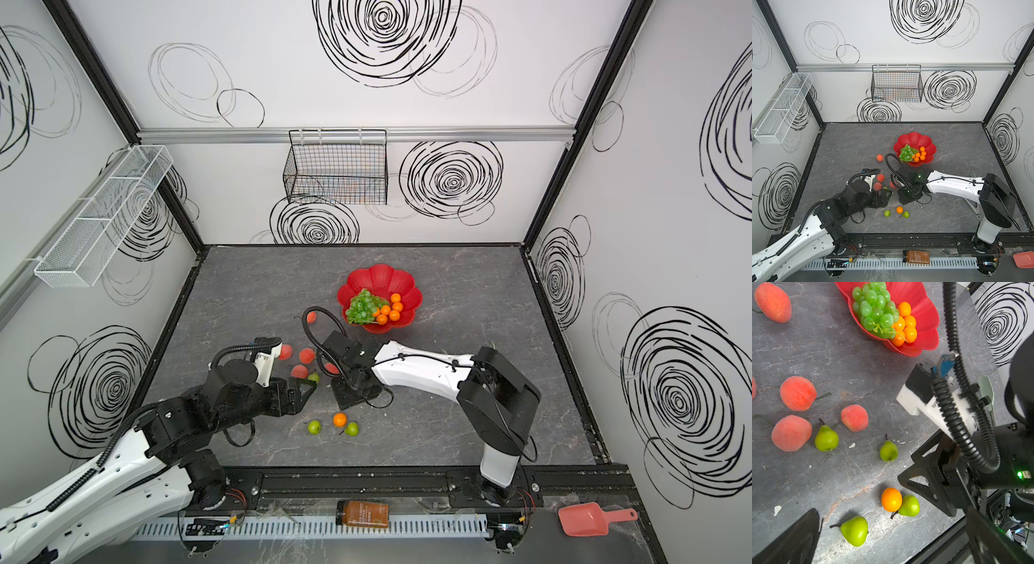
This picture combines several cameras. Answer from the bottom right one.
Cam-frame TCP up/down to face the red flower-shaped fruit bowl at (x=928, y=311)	Up
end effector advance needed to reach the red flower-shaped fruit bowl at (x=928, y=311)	40.4 centimetres
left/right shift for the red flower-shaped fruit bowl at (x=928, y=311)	Right 9.2 centimetres
